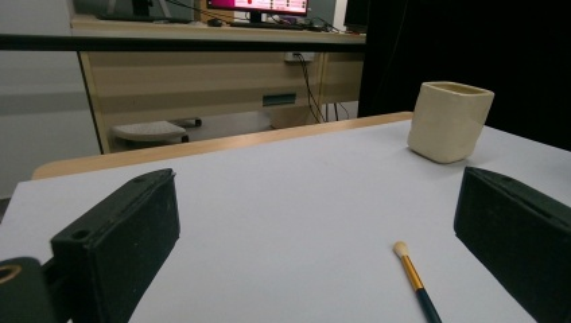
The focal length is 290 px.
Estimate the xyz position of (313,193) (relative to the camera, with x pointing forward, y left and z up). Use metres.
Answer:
(0.345, -0.032, -0.037)

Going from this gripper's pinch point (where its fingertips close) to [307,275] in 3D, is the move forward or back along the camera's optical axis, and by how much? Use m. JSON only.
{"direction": "forward", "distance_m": 0.119}

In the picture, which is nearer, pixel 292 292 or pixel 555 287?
pixel 555 287

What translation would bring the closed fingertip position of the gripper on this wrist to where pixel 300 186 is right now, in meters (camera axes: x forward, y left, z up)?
(0.245, -0.009, -0.023)

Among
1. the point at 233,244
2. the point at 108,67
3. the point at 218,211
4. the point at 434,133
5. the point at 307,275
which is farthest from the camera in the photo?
the point at 108,67

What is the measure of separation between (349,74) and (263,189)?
1.592 metres

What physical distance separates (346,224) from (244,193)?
4.69 inches

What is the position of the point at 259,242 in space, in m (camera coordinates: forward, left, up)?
(0.263, 0.024, -0.073)

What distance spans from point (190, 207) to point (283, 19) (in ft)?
6.142

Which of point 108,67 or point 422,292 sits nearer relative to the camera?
point 422,292

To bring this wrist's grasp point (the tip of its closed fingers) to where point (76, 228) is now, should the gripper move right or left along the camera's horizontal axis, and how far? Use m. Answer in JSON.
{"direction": "left", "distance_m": 0.052}

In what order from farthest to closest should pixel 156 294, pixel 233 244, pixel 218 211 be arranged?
pixel 218 211 > pixel 233 244 > pixel 156 294

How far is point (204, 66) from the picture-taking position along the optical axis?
1373 mm

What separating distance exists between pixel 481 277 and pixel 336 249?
12.1 centimetres

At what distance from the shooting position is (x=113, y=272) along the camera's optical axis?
0.061 meters

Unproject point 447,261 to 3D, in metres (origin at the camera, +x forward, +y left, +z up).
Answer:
(0.256, -0.142, -0.088)

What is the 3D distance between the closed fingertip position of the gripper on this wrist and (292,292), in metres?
0.137

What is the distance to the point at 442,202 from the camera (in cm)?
34.3

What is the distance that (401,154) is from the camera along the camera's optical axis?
1.533 ft

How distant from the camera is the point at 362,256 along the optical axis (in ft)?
0.840

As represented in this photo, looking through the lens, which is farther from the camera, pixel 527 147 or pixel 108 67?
pixel 108 67

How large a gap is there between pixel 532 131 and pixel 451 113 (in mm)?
768

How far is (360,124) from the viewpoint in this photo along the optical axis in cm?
64.4

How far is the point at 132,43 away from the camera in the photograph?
949 millimetres

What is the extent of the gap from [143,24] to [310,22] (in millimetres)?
1096

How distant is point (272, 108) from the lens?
1.658 metres

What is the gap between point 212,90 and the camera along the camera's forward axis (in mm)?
1451
